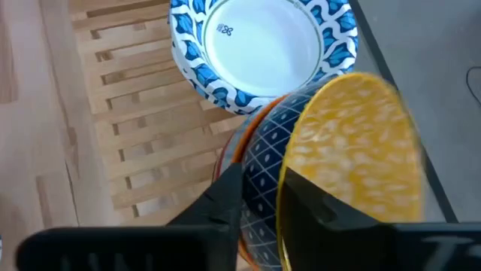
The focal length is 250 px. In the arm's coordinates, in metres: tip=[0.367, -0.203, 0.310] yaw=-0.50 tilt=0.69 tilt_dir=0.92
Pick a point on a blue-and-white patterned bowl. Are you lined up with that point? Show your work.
Blue-and-white patterned bowl: pixel (263, 158)
Going straight down, the gripper lands at: (263, 176)
Error right in the image ≈ -0.003 m
Error up in the image ≈ 0.005 m
Image right, in the arm's axes = (cos(yaw), sin(yaw)) = (cos(-0.50), sin(-0.50)) = (0.878, -0.479)
Image up, in the arm's axes = (-sin(yaw), cos(yaw)) = (0.479, 0.878)
Move = error right · image right + error up · image up = -0.003 · (0.878, -0.479) + 0.005 · (0.479, 0.878) = (0.000, 0.006) m
Target = tip + move = (0.367, -0.203) + (0.000, 0.006) = (0.367, -0.197) m
Length of the move = √(0.000² + 0.006²) = 0.006 m
Lined up (within 0.02 m)? 0.006 < 0.02, so yes
